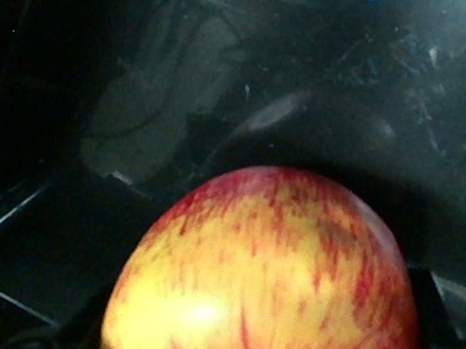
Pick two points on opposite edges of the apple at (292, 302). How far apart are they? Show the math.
Physical size ≈ 6.5 cm
Opposite edges: (108, 302), (413, 302)
Size in pixels = 413 - 108 = 305 px
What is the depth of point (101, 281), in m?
0.187
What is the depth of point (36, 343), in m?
0.111
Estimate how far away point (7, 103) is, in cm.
17.2
